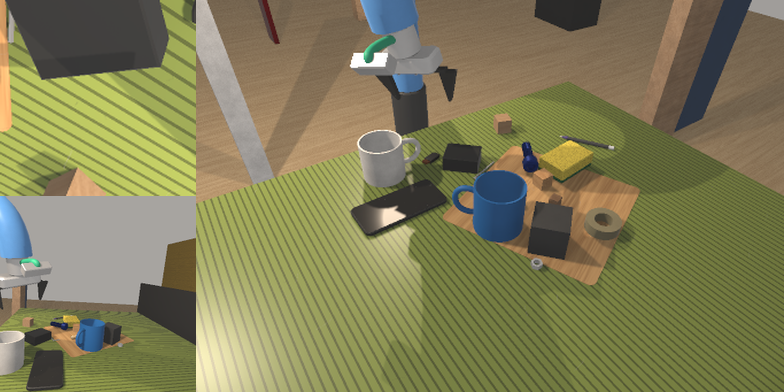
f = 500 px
point (26,99) vs the block near (89,13) nearer ... The block near (89,13)
depth reading for point (142,123) ... 32 centimetres
which farther point (95,54) vs point (69,80) ... Point (69,80)
est. distance the block near (89,13) to point (29,180) ... 19 centimetres
